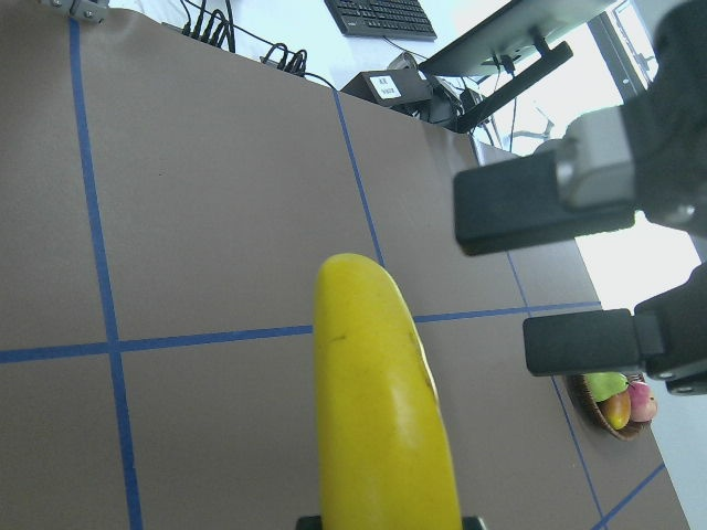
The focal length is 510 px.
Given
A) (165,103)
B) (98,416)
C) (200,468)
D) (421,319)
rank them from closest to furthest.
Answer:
(98,416) < (200,468) < (165,103) < (421,319)

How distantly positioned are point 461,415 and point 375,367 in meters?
0.65

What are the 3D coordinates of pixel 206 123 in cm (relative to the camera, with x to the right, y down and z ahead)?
(-18.1, -17.7, 62.9)

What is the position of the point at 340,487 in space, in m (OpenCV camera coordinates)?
(-0.003, 0.058, 0.135)

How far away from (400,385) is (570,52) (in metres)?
1.15

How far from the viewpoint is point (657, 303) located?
201 millimetres

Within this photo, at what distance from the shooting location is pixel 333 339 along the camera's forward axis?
164 millimetres

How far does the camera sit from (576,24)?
114.2 cm

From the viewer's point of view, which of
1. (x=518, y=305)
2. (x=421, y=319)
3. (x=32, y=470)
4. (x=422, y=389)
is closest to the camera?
(x=422, y=389)

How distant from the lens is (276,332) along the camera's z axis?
1.915ft

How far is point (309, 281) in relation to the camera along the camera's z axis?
648 mm

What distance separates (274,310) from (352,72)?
2.295 ft

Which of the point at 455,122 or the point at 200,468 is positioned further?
the point at 455,122

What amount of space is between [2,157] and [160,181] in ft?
0.47

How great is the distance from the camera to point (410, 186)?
89.5cm

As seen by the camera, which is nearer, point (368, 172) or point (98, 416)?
point (98, 416)

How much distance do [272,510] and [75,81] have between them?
47.9 cm

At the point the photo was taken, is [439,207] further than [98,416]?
Yes

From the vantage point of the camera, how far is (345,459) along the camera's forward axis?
138mm

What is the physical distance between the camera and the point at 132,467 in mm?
430

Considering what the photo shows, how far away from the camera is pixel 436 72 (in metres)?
1.07

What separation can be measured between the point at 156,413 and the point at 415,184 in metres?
0.60

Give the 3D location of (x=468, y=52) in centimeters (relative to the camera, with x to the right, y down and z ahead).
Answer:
(23.4, -43.6, 103.9)
